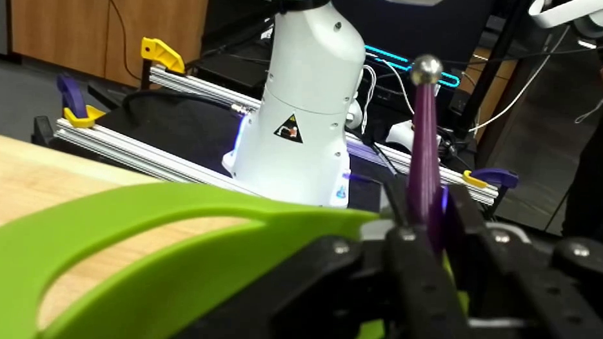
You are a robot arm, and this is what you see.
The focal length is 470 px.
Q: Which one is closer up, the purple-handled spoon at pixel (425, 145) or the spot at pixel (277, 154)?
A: the purple-handled spoon at pixel (425, 145)
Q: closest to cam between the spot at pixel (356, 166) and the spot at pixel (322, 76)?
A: the spot at pixel (322, 76)
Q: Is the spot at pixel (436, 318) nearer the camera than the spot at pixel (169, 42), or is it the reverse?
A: the spot at pixel (436, 318)
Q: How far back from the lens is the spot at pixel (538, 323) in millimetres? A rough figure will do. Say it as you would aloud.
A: eighty-six millimetres
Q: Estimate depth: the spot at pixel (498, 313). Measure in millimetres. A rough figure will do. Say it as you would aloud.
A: one hundred ten millimetres
